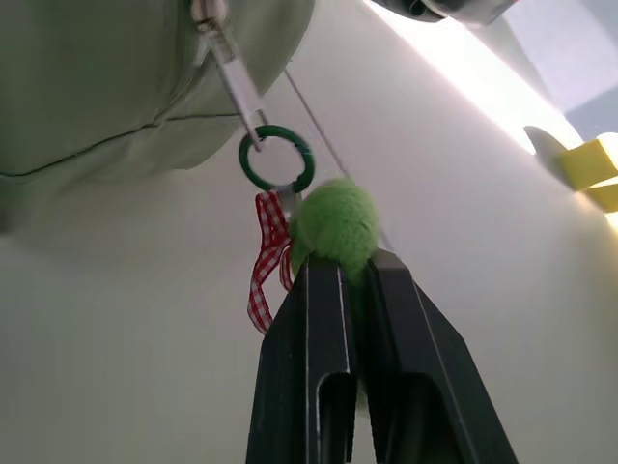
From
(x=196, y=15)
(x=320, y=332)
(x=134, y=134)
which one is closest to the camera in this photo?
(x=320, y=332)

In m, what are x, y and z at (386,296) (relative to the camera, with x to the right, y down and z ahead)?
(0.015, 0.012, 0.070)

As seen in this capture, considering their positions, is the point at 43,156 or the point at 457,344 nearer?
the point at 457,344

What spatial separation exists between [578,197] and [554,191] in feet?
0.170

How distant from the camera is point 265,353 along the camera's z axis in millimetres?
65

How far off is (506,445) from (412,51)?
1.261ft

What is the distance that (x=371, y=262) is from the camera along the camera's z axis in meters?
0.081

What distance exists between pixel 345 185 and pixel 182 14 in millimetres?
60

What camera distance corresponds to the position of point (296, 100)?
0.262m

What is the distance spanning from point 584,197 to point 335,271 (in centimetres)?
50.6

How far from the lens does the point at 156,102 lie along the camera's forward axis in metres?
0.120

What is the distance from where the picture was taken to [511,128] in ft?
1.379

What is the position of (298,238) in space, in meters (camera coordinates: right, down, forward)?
(-0.002, 0.002, 0.094)

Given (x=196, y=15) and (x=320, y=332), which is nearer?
(x=320, y=332)

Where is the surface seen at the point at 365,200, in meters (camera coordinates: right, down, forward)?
(0.014, -0.007, 0.091)

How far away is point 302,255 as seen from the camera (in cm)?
9.1

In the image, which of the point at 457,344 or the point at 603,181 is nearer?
the point at 457,344

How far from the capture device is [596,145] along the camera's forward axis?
41.2 cm

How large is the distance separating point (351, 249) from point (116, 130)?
0.092 metres

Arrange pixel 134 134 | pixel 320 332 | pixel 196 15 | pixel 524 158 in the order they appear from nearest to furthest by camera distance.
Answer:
pixel 320 332 < pixel 196 15 < pixel 134 134 < pixel 524 158

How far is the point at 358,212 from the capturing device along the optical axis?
0.287ft

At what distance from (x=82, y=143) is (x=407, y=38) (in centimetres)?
34.4

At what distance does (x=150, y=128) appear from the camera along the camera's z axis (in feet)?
0.435
